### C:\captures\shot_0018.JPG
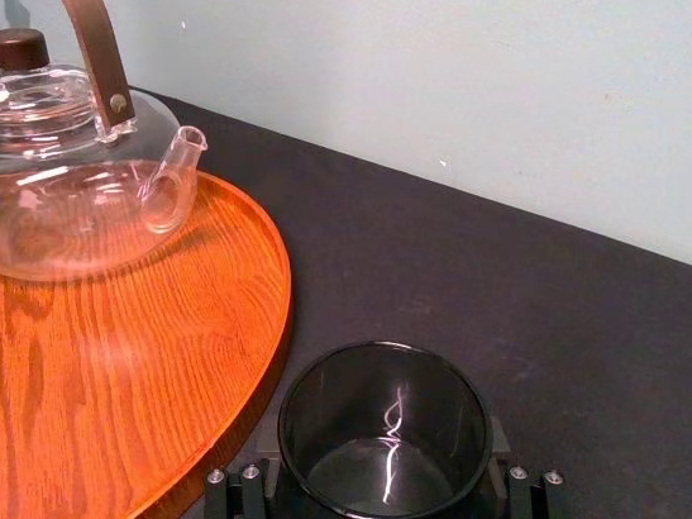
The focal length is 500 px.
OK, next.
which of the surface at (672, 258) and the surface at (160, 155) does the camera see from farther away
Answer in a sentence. Of the two, the surface at (672, 258) and the surface at (160, 155), the farther is the surface at (672, 258).
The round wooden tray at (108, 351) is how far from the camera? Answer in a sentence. The round wooden tray at (108, 351) appears at a camera distance of 25.5 cm.
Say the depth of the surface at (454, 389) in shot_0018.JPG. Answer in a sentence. Judging by eye, the surface at (454, 389) in shot_0018.JPG is 17.8 cm from the camera.
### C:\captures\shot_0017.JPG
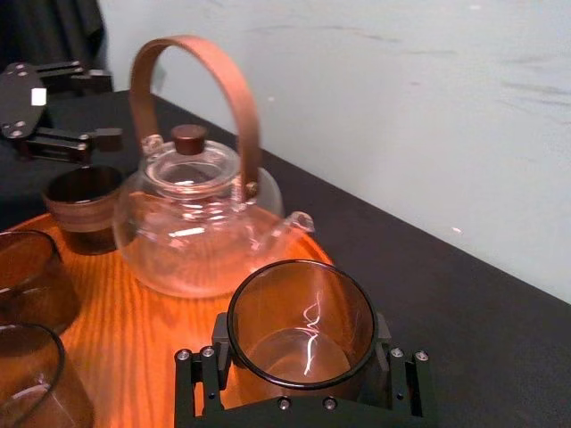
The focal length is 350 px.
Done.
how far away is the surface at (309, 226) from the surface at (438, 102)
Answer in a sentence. The surface at (309, 226) lies at a distance from the surface at (438, 102) of about 20.0 cm.
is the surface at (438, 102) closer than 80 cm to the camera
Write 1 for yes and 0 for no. 1
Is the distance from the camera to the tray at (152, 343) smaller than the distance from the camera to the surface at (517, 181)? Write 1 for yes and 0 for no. 1
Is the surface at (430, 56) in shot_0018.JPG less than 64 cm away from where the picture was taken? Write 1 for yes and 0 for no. 1
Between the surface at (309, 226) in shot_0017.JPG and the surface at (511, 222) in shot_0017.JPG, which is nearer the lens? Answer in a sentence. Measured from the camera, the closer of the surface at (511, 222) in shot_0017.JPG and the surface at (309, 226) in shot_0017.JPG is the surface at (309, 226) in shot_0017.JPG.
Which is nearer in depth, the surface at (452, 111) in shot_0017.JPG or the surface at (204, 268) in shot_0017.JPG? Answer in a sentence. In the depth comparison of the surface at (452, 111) in shot_0017.JPG and the surface at (204, 268) in shot_0017.JPG, the closer one is the surface at (204, 268) in shot_0017.JPG.
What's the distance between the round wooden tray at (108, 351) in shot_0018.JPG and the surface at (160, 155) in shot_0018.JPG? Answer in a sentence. The 3D distance between the round wooden tray at (108, 351) in shot_0018.JPG and the surface at (160, 155) in shot_0018.JPG comes to 11.3 cm.
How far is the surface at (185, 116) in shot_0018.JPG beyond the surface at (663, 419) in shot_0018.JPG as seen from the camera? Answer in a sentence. The depth gap between the surface at (663, 419) in shot_0018.JPG and the farther surface at (185, 116) in shot_0018.JPG is 30.0 cm.
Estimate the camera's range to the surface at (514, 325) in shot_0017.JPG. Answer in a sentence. The camera sees the surface at (514, 325) in shot_0017.JPG at a depth of 29.1 cm.
